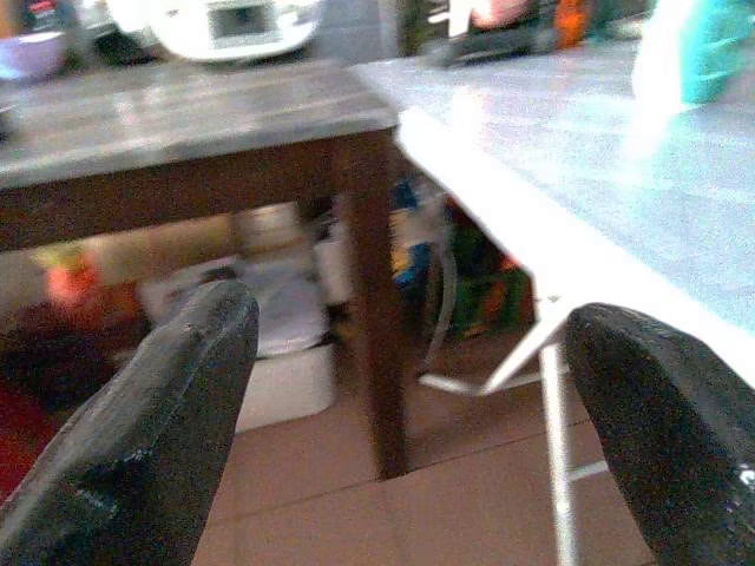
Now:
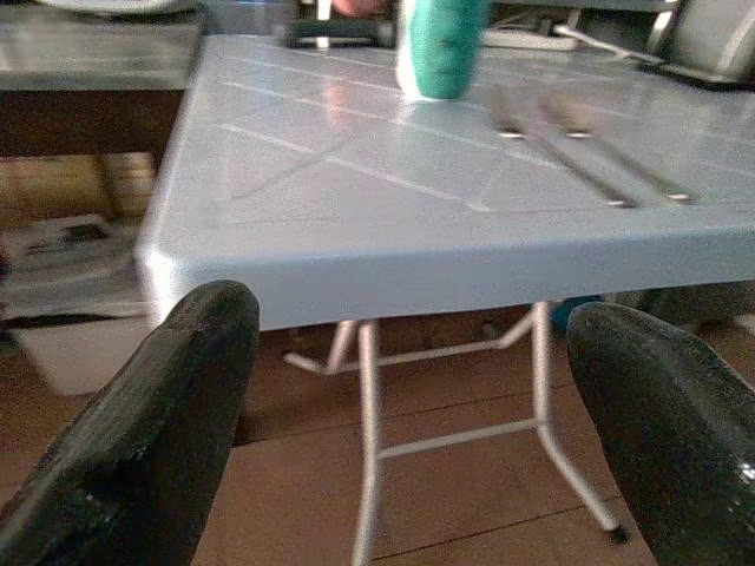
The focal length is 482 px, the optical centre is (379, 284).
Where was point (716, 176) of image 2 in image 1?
out of view
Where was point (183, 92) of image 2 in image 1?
[391, 131]
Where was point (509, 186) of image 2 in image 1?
out of view
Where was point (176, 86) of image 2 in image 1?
[382, 125]
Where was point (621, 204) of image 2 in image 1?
out of view
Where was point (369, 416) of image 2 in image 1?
[556, 440]
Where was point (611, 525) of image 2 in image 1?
out of view
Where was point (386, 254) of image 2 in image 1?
out of view
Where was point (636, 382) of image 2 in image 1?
on the gripper
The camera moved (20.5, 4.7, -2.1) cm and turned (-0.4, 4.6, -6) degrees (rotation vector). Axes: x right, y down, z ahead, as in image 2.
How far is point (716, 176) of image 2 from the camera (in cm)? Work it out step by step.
In image 1: out of view, so can't triangulate
Depth: about 35.2 cm
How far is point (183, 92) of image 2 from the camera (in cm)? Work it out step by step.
In image 1: (391, 131)
Lens distortion: small
With the camera's turn undone = (391, 131) rotated by (0.4, -4.6, 6) degrees = (368, 127)
Parallax in x = 368 - 183 = 185 px
Pixels from centre = 368 - 379 = -11 px
Depth = (focal length * move right - pixels from centre * move ahead) / parallax = (482 * 20.5 - (-11) * (-2.1)) / 185 = (9881 - 23.1) / 185 = 9857.9 / 185 = 53.3 cm
